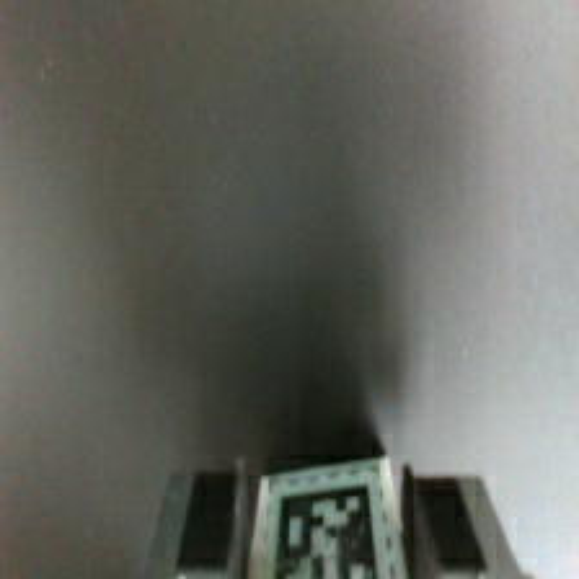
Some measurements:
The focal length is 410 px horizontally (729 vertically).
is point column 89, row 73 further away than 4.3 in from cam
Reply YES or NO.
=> NO
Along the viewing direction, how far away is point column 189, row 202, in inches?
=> 3.5 in
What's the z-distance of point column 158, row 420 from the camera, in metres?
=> 0.100 m
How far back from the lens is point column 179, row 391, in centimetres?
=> 9.8 cm
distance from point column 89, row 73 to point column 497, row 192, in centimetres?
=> 8.7 cm
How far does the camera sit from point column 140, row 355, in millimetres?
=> 97 mm
